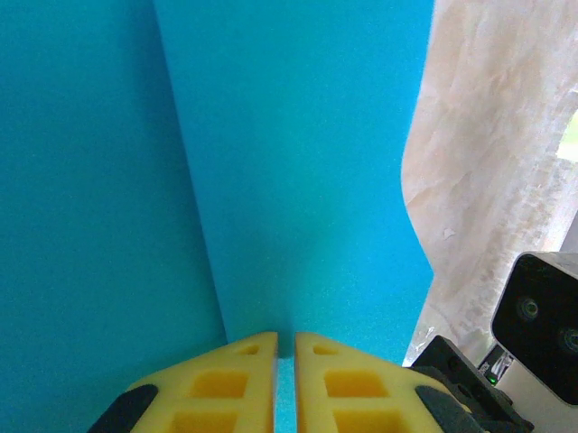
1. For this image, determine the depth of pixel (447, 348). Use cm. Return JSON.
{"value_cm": 16.6}
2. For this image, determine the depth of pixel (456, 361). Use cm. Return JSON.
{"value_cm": 16.0}
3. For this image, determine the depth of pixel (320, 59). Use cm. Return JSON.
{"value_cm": 7.3}
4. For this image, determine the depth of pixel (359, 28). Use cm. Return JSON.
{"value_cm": 7.7}
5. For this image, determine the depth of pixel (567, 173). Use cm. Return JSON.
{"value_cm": 33.0}
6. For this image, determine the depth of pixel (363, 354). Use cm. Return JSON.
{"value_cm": 7.7}
